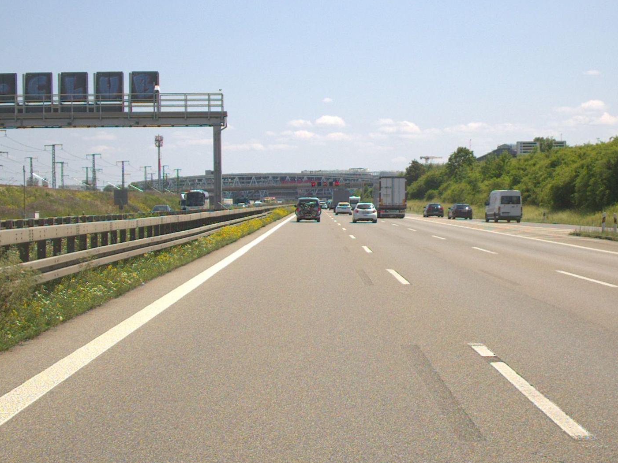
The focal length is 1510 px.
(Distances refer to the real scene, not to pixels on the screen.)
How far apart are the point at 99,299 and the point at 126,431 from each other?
34.8 ft

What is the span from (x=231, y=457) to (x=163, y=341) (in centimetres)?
727

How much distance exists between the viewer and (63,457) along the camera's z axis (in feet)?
29.4

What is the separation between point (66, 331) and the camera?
56.6ft

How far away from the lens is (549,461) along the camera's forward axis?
8875 millimetres

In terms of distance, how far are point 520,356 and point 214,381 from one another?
3529 mm

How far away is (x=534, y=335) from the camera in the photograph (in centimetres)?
1725

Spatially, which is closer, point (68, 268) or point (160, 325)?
point (160, 325)

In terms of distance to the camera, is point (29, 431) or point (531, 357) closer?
point (29, 431)

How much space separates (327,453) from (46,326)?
803 centimetres

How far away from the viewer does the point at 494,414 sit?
35.3 feet

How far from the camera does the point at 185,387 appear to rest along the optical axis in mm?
12258

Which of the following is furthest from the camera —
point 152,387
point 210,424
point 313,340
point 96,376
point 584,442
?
point 313,340

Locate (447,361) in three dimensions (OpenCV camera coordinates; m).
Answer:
(1.30, 1.23, 14.27)

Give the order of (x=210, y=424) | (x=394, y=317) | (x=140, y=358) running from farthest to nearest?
(x=394, y=317)
(x=140, y=358)
(x=210, y=424)

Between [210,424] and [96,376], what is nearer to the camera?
[210,424]

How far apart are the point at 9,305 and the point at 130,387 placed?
171 inches

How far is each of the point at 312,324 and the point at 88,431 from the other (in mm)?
8756

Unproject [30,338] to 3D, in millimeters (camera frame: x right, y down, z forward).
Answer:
(-2832, 1080, 15405)

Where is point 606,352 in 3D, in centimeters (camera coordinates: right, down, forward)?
(301, 122, 1527)

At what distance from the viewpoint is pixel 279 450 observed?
9201 mm

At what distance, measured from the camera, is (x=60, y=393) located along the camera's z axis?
11869 millimetres

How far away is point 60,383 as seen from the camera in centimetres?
1250
